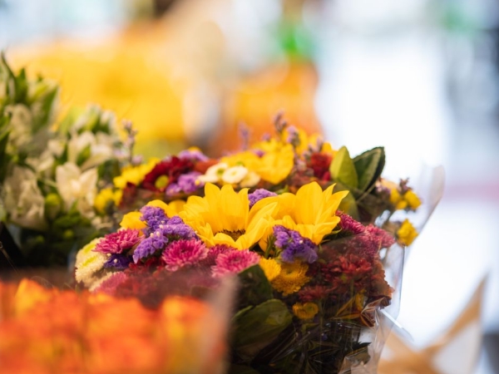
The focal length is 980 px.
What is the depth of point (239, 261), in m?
0.906
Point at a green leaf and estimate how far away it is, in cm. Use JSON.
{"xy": [259, 327], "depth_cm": 90.8}
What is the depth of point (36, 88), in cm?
129.6
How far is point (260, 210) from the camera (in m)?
0.963
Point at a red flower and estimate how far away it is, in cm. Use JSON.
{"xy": [168, 171], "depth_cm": 111.5}
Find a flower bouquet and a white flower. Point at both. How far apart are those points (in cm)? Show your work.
Flower bouquet: at (275, 177), depth: about 107.9 cm
White flower: at (24, 199), depth: about 119.3 cm
Gap in the image plane: about 30.5 cm
Depth gap = 119.3 - 107.9 = 11.4 cm
Straight-line distance = sqrt(gap in the image plane^2 + depth gap^2) = sqrt(30.5^2 + 11.4^2) = 32.6 cm
